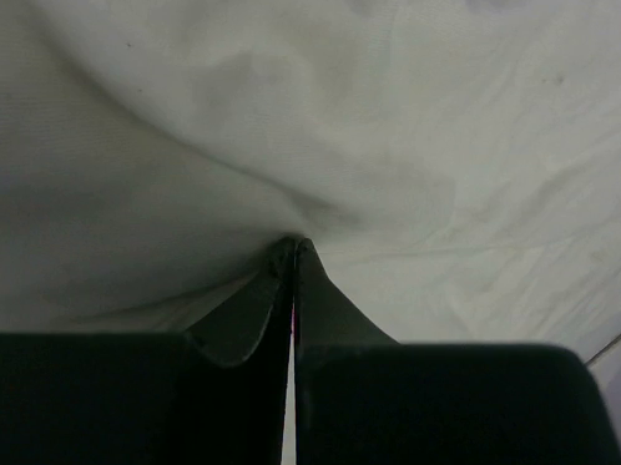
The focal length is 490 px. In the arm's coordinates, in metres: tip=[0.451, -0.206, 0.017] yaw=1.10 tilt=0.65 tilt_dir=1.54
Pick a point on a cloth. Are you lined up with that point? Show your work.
Cloth: pixel (161, 87)
Going straight down, the gripper lands at: (277, 255)
Offset right in the image ~ -0.029 m
Offset up in the image ~ 0.064 m
Image right, in the arm's axes = (cos(yaw), sin(yaw)) = (cos(1.10), sin(1.10)) = (0.454, 0.891)
Image up, in the arm's axes = (-sin(yaw), cos(yaw)) = (-0.891, 0.454)
Move = offset right * image right + offset up * image up = -0.029 * (0.454, 0.891) + 0.064 * (-0.891, 0.454) = (-0.070, 0.003) m
Target = tip + move = (0.451, -0.206) + (-0.070, 0.003) = (0.381, -0.203) m
Length of the move = sqrt((-0.070)**2 + 0.003**2) = 0.070 m
Lined up (within 0.02 m)? 0.070 >= 0.02, so no
